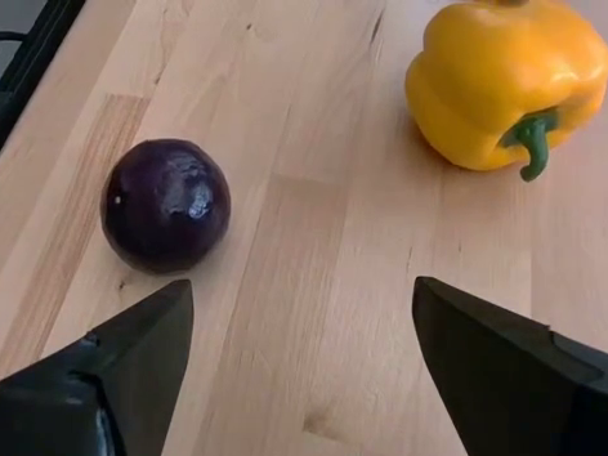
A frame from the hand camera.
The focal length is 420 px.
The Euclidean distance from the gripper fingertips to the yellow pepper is 6 in.
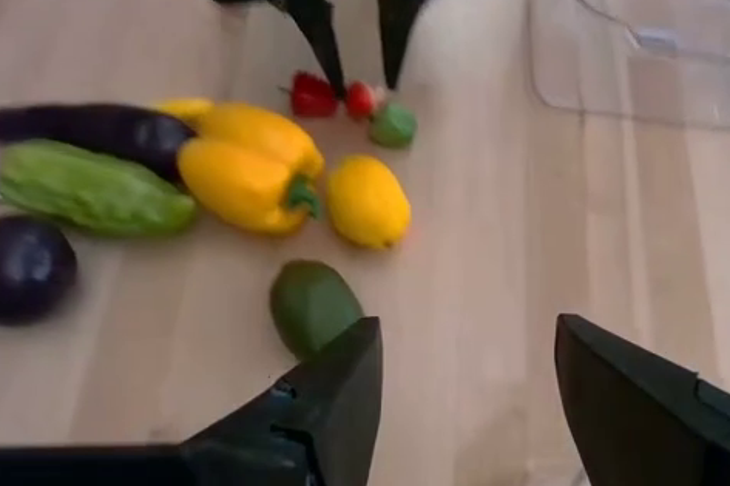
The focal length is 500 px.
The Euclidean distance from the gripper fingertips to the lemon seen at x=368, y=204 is 9 in.
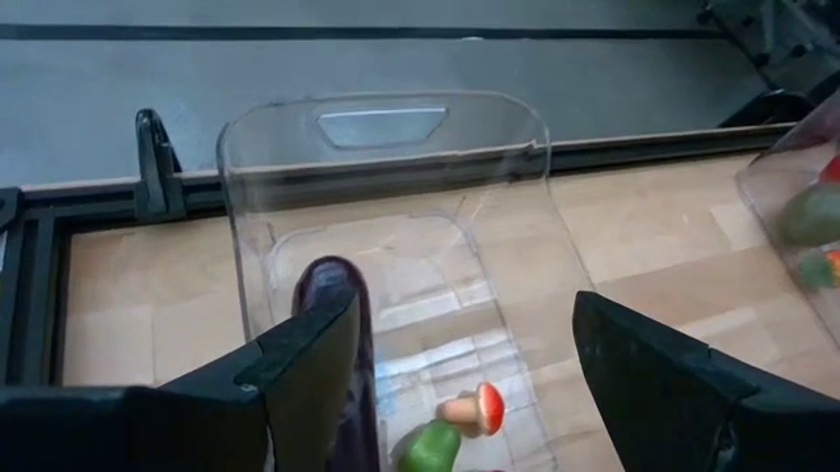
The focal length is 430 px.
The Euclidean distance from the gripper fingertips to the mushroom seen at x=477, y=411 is 6 in.
